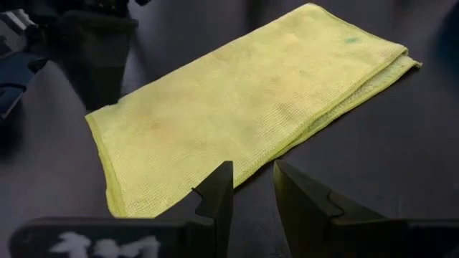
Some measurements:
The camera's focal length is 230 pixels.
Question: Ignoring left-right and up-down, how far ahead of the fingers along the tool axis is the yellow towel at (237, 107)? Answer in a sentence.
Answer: Only counting the approach direction, the yellow towel at (237, 107) is forward of the fingertip plane by 12.1 cm.

